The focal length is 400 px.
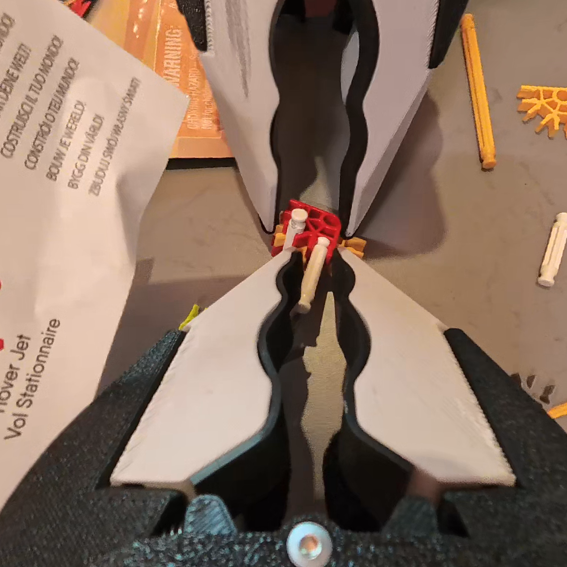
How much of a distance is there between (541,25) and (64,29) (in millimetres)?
225

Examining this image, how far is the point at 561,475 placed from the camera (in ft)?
0.193

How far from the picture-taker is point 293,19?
0.212 meters

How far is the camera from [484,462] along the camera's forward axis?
2.44 inches

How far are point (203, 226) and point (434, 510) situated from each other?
0.149 meters

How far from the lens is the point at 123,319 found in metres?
0.171

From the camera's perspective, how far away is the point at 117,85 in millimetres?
87

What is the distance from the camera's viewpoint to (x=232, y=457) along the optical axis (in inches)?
2.61

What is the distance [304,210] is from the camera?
0.150 meters

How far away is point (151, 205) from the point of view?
0.187 m

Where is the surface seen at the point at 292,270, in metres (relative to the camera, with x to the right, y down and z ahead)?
(0.003, -0.004, 0.120)

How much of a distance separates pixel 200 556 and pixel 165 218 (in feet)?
0.505

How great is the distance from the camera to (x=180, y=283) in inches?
6.86

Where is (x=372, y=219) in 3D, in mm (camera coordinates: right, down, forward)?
(40, -28, 174)

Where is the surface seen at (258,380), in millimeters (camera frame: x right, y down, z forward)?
(-5, 20, 81)
